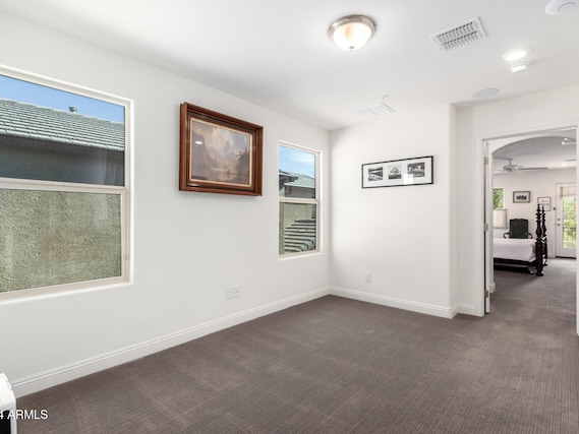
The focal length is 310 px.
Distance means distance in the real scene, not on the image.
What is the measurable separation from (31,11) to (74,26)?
0.23 m

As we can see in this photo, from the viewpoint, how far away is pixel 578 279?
3020 millimetres

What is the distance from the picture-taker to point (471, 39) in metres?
2.27

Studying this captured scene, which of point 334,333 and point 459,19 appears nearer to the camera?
point 459,19

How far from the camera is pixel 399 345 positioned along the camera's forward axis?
289 cm

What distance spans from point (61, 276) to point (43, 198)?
1.95 ft

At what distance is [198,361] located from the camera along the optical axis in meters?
2.63

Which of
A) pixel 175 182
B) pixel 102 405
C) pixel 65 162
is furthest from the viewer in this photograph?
pixel 175 182

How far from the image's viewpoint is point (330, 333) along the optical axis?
3.20 metres

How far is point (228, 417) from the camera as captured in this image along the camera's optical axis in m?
1.91

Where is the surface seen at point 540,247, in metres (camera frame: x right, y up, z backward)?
(5.12, -0.62, -6.19)

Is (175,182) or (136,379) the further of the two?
(175,182)

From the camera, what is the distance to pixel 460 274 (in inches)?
149

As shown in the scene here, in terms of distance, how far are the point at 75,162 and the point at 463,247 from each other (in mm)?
4058

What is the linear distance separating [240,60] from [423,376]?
116 inches

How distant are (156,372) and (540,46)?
12.7 feet

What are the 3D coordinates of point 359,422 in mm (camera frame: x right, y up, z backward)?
(413, -1201, -1822)

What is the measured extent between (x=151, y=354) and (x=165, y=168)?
5.40 ft

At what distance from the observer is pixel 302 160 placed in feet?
14.9

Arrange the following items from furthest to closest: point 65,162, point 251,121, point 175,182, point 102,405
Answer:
1. point 251,121
2. point 175,182
3. point 65,162
4. point 102,405

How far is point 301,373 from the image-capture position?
7.90 feet

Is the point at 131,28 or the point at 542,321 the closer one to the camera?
the point at 131,28

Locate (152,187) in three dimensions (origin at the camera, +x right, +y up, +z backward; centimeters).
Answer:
(-120, 26, -282)
